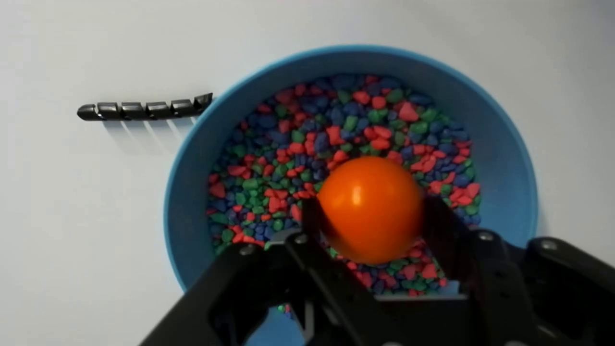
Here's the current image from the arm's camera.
Find the true width of the orange ball. Answer in a sentence. Answer: The estimated width of the orange ball is 4.5 cm.
